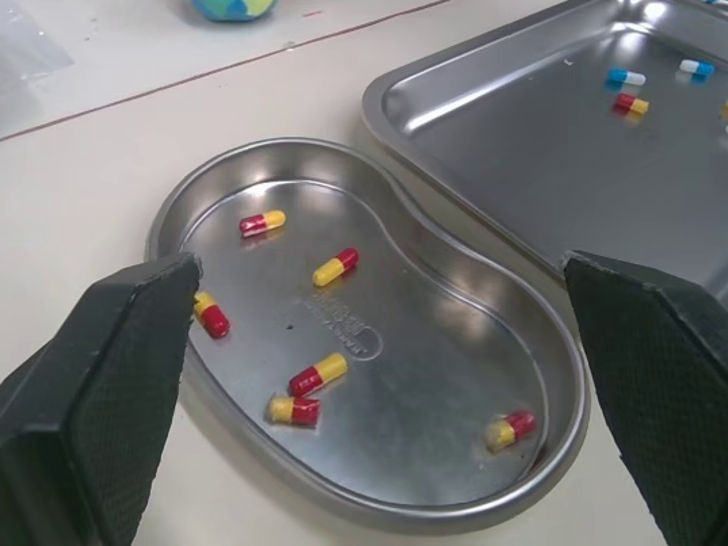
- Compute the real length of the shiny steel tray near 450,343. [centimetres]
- Looks like 16.8 cm.
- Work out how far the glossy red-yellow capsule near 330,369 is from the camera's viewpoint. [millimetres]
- 186 mm from the camera.
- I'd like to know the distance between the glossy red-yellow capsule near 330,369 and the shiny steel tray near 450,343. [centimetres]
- Close to 4.7 cm.
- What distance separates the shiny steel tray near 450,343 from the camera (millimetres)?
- It's roughly 200 mm from the lens.
